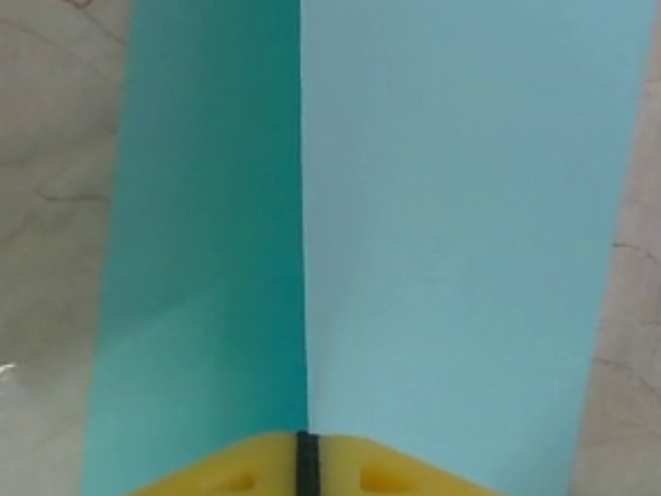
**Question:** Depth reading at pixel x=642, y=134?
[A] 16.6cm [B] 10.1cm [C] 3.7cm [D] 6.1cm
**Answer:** [A] 16.6cm

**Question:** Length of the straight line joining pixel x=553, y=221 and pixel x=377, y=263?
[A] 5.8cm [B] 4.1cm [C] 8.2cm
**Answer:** [B] 4.1cm

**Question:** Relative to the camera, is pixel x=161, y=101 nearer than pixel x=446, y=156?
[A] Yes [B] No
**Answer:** [A] Yes

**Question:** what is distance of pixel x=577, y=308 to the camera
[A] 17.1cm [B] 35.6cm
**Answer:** [A] 17.1cm

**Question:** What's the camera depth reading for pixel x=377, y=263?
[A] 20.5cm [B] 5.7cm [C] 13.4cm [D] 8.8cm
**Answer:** [C] 13.4cm

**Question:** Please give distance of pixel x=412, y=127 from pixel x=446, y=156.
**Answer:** 0.9cm.

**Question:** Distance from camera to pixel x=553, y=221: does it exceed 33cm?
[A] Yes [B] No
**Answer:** [B] No

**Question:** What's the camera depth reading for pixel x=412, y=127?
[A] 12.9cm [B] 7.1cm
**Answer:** [A] 12.9cm

